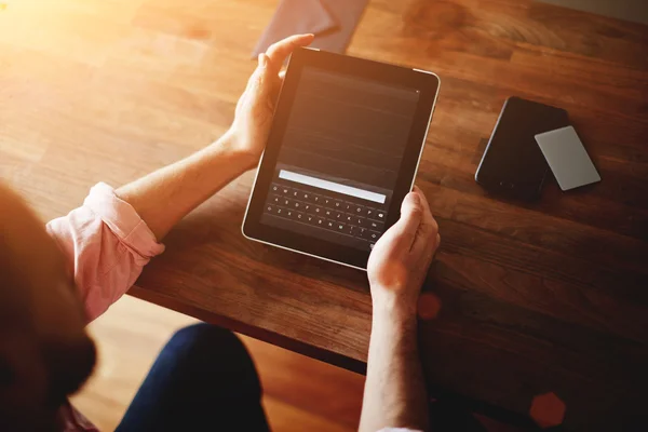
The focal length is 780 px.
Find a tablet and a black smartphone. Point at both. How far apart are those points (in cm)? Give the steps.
Tablet: at (339, 154), depth: about 89.8 cm
Black smartphone: at (518, 149), depth: about 94.1 cm
Gap in the image plane: about 21.9 cm
Depth gap = 94.1 - 89.8 = 4.3 cm
Distance = sqrt(gap in the image plane^2 + depth gap^2) = sqrt(21.9^2 + 4.3^2) = 22.3 cm
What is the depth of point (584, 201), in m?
0.92
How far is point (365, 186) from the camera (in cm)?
89.0
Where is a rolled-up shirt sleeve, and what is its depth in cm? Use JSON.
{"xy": [104, 247], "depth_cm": 89.3}
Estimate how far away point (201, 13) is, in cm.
106.3
